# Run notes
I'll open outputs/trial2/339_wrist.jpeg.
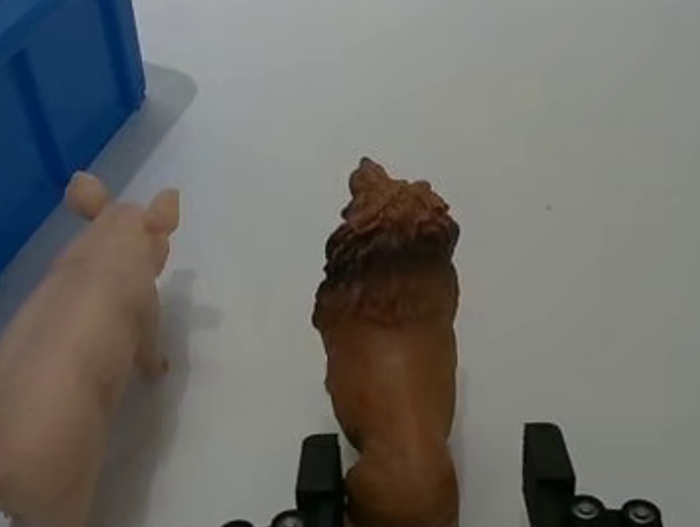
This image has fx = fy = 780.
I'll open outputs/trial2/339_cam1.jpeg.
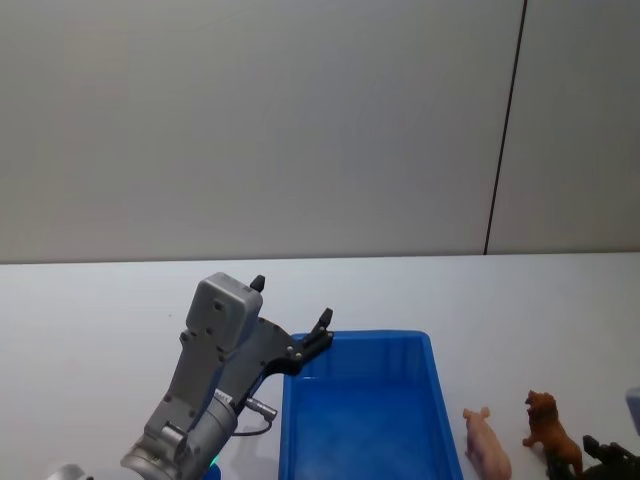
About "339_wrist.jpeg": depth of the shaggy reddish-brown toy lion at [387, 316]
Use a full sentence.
The range from the camera to the shaggy reddish-brown toy lion at [387, 316] is 16.8 centimetres.
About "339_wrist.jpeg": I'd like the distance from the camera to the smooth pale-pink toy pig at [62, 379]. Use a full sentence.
The camera depth at the smooth pale-pink toy pig at [62, 379] is 16.0 centimetres.
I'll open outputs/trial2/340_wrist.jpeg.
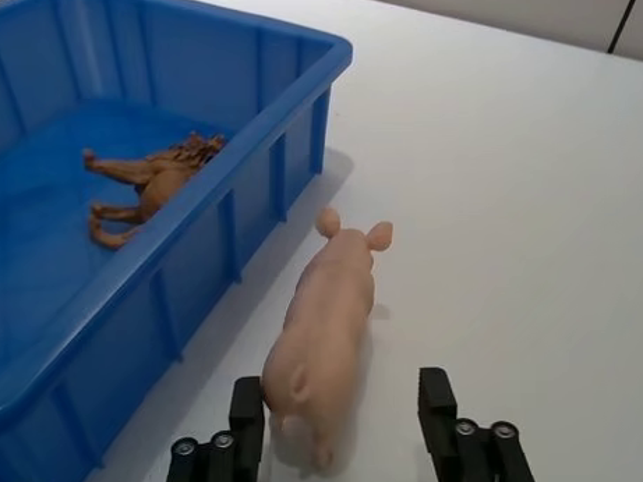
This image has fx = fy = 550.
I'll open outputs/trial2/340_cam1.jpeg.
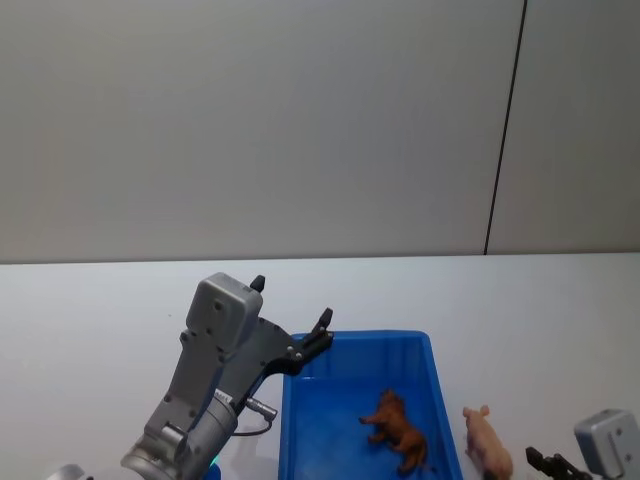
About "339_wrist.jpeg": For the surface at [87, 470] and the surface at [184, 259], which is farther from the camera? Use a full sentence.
Seen from the camera, of the surface at [87, 470] and the surface at [184, 259] the further one is the surface at [184, 259].
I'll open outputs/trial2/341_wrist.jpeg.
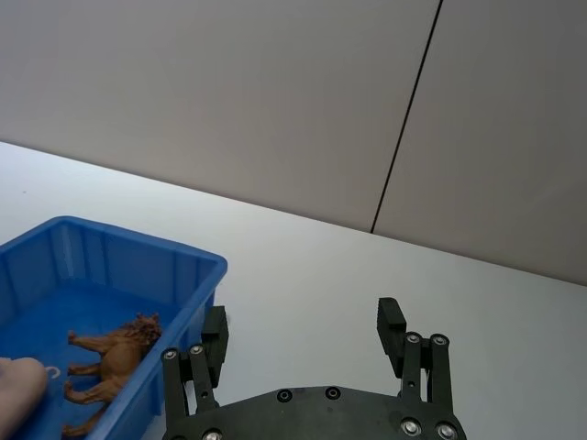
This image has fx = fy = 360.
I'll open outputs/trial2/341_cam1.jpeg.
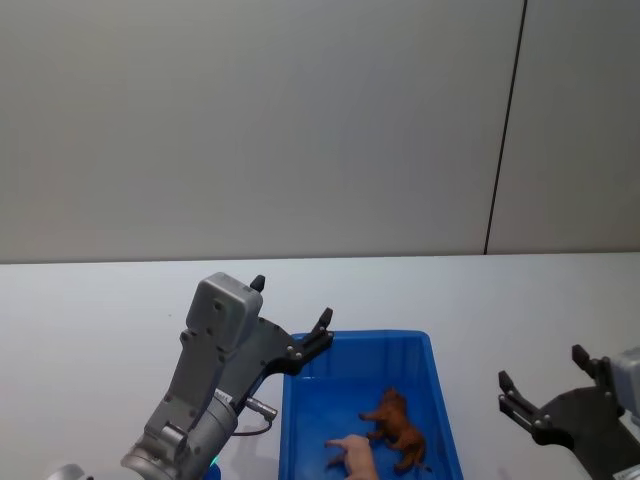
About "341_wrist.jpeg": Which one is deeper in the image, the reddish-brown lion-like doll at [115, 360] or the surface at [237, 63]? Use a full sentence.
Of the pair the surface at [237, 63] and the reddish-brown lion-like doll at [115, 360], the one farther out is the surface at [237, 63].
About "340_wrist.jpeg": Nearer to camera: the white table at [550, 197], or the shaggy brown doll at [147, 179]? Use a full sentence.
Measured from the camera, the closer of the white table at [550, 197] and the shaggy brown doll at [147, 179] is the shaggy brown doll.
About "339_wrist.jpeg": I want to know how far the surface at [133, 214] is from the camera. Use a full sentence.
Seen from the camera, the surface at [133, 214] lies at a depth of 19.8 centimetres.
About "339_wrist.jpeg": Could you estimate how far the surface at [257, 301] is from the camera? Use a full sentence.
The surface at [257, 301] appears at a camera distance of 23.7 centimetres.
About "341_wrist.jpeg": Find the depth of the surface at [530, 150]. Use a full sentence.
The surface at [530, 150] sits 47.9 centimetres from the camera.
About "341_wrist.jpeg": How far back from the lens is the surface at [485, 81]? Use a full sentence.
In camera coordinates, the surface at [485, 81] has a depth of 45.8 centimetres.
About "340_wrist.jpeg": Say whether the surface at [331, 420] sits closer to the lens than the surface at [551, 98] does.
yes
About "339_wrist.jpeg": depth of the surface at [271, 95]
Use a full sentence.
Measured from the camera, the surface at [271, 95] is 30.6 centimetres away.
